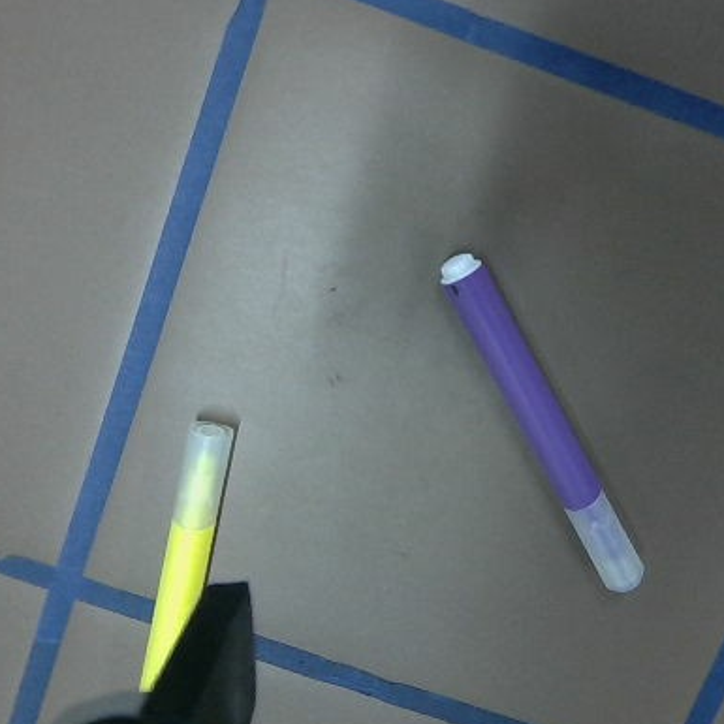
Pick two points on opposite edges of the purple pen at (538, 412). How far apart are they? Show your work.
Real size ≈ 13.7 cm
Opposite edges: (453, 256), (634, 588)
Size in pixels = √((634 - 453)² + (588 - 256)²) = 378 px
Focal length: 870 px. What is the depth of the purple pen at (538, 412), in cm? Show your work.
Distance from the camera = focal length · real size / size in pixels = 870 · 13.7 / 378 = 31.5 cm
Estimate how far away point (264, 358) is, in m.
0.308
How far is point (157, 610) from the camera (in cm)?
31.9
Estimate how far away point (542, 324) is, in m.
0.305
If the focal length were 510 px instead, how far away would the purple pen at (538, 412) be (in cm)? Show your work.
Distance from the camera = focal length · real size / size in pixels = 510 · 13.7 / 378 = 18.5 cm
